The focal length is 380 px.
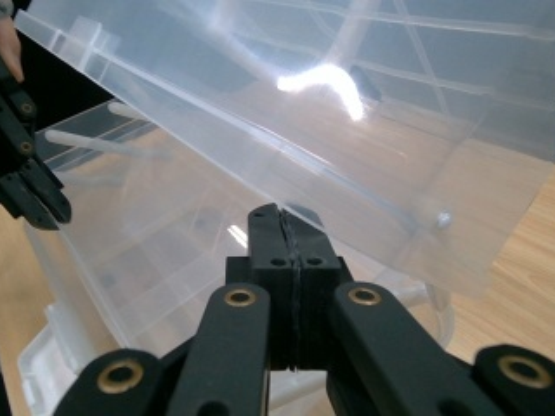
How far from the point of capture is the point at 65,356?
21.9cm

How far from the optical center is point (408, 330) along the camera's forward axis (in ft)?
0.20

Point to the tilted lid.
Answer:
(368,113)

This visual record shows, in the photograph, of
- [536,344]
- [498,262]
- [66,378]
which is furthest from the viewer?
[498,262]

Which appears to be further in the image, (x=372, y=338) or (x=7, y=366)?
(x=7, y=366)

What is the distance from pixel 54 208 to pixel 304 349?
197 mm

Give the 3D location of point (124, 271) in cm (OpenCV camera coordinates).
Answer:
(-14.3, 5.9, 33.9)

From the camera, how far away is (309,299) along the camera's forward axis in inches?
3.15

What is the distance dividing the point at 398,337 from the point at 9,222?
0.56 m

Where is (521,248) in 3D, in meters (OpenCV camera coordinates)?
(0.231, 0.039, 0.375)

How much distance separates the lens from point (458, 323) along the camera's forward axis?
1.061 feet

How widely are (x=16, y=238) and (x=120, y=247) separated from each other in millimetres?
196

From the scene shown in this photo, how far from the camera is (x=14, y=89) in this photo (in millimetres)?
199

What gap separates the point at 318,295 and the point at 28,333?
38.2 cm

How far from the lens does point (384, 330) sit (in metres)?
0.06

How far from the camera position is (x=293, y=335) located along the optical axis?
82mm

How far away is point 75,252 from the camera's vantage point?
35.8 cm

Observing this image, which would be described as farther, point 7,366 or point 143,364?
point 7,366
